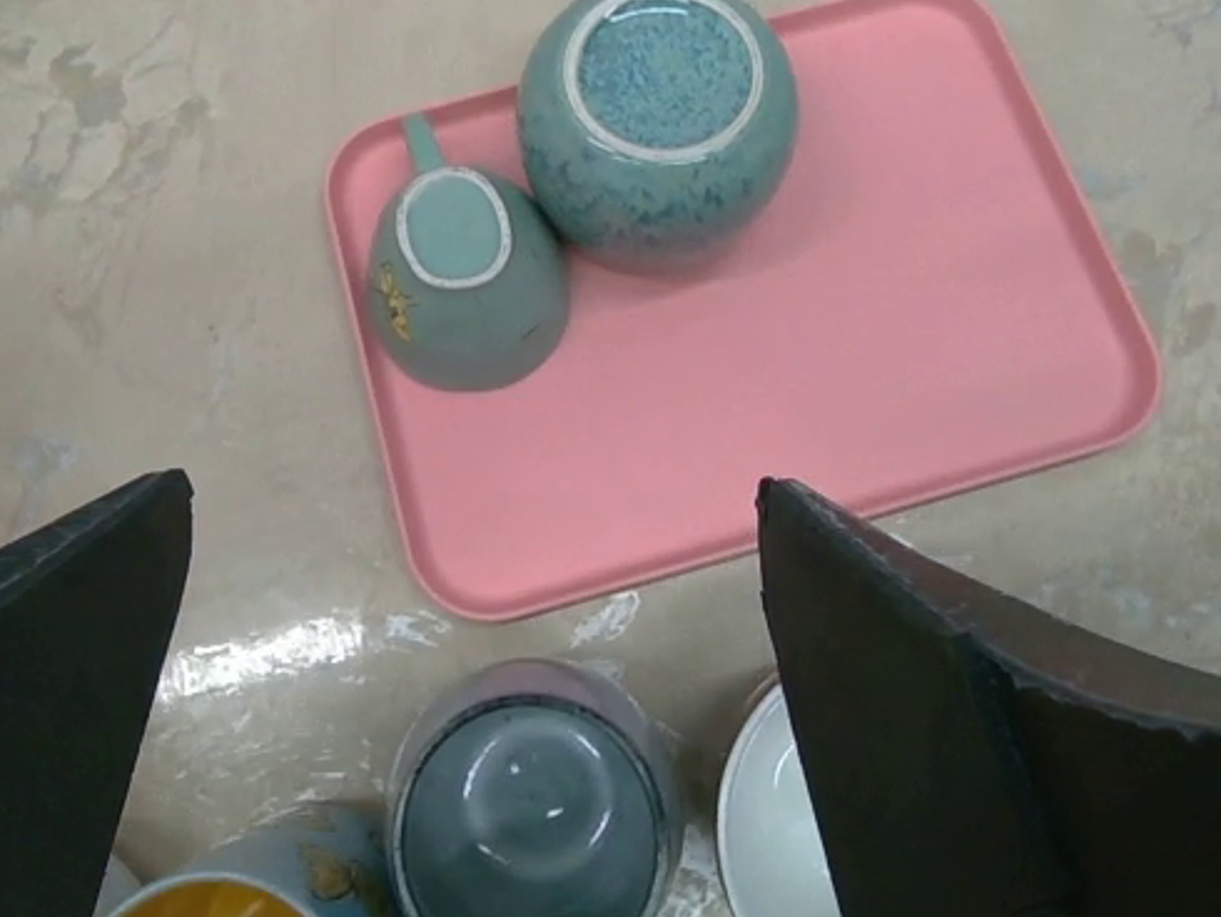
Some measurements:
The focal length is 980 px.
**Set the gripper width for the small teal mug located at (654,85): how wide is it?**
about 103 mm

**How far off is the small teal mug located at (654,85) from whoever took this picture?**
about 345 mm

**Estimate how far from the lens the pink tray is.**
about 398 mm

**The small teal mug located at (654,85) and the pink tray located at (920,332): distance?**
about 155 mm

